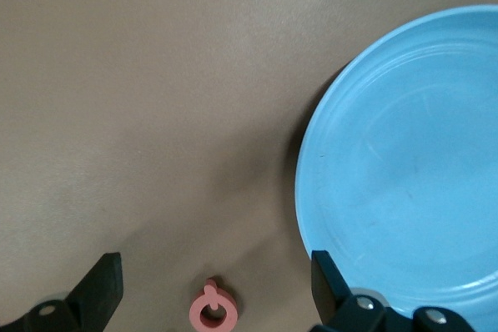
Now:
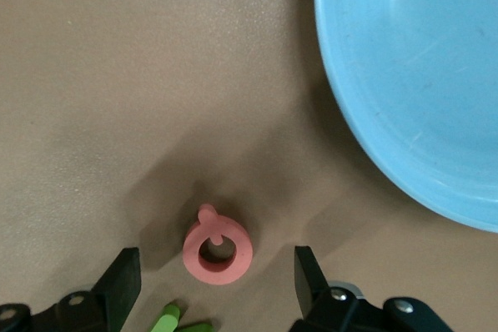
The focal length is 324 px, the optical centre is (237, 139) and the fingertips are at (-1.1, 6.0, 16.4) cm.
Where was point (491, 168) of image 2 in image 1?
[411, 286]
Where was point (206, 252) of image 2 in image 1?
[206, 312]
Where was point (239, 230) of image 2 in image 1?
[230, 302]
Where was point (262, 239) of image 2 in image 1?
[245, 311]
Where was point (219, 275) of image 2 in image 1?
[212, 330]
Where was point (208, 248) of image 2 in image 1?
[208, 310]
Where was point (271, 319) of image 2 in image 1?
out of view
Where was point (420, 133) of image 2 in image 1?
[363, 254]
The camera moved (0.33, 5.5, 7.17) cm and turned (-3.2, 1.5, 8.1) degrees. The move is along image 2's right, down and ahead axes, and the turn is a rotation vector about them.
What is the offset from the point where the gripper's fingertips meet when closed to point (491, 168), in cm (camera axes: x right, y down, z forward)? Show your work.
Match in image 1: (411, 286)
Lens distortion: small
With the camera's turn undone = (411, 286) rotated by (3.2, -1.5, -8.1) degrees = (414, 239)
Parallax in x = 414 - 491 = -77 px
Pixels from centre = 414 - 237 = 177 px
Depth = (focal length × move right - pixels from centre × move ahead) / parallax = (324 × 0.33 - 177 × 7.17) / (-77) = (106.92 - 1269.09) / (-77) = -1162.17 / (-77) = 15.1 cm
Right of the camera ≈ 12.0 cm
Down from the camera ≈ 1.4 cm
From the fingertips = (right, down, depth) - fingertips = (12.0, 1.4, 15.1) - (-1.1, 6.0, 16.4) = (13.1, -4.6, -1.3) cm
Between the fingers? no
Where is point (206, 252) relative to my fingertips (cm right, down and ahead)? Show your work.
Match in image 1: (206, 312)
Lens distortion: small
With the camera's turn undone = (206, 312) rotated by (3.2, -1.5, -8.1) degrees = (221, 293)
Parallax in y = 293 - 252 = 41 px
Pixels from centre = 293 - 139 = 154 px
Depth = (focal length × move down - pixels from centre × move ahead) / parallax = (324 × 5.5 - 154 × 7.17) / 41 = (1782 - 1104.18) / 41 = 677.82 / 41 = 16.5 cm
Right of the camera = (x - centre x) × depth / focal length = (206 - 237) × 16.5 / 324 = -1.6 cm
Down from the camera = (y - centre y) × depth / focal length = (252 - 139) × 16.5 / 324 = 5.8 cm
From the fingertips = (right, down, depth) - fingertips = (-1.6, 5.8, 16.5) - (-1.1, 6.0, 16.4) = (-0.5, -0.2, 0.1) cm
Between the fingers? yes
